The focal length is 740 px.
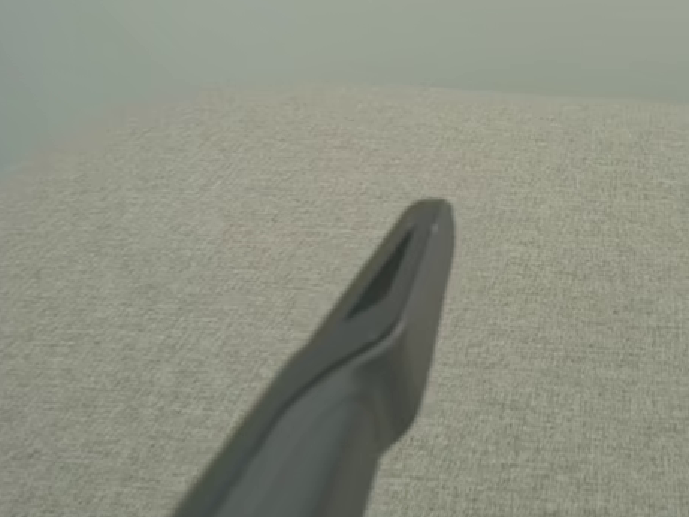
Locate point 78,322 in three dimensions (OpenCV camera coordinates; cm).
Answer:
(-9.9, 2.3, 33.1)

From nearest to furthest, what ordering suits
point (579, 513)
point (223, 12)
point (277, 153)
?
point (579, 513)
point (277, 153)
point (223, 12)

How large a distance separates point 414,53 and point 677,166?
48.8 cm

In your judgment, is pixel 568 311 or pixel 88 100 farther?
pixel 88 100

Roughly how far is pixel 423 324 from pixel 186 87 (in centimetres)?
86.6

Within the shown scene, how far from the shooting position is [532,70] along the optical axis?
0.756 meters

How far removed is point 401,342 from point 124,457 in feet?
0.677

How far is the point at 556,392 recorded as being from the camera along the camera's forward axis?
0.247 m

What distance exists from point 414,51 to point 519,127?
40.9 cm

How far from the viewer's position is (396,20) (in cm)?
77.4

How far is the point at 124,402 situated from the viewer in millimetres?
290

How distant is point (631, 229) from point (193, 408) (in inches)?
7.27

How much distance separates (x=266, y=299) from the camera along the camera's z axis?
1.040ft

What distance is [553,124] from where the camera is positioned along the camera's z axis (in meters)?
0.408

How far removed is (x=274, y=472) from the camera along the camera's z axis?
71 millimetres

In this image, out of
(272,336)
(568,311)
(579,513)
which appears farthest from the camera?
(272,336)

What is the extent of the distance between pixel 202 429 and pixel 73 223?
0.168m

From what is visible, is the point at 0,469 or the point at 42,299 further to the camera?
the point at 42,299

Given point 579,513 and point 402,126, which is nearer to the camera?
point 579,513

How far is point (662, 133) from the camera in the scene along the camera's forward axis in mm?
380

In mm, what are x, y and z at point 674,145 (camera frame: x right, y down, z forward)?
(174, -60, 364)

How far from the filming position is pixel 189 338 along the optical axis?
310 mm

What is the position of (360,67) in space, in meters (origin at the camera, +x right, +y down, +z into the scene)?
(0.016, -0.211, 0.824)
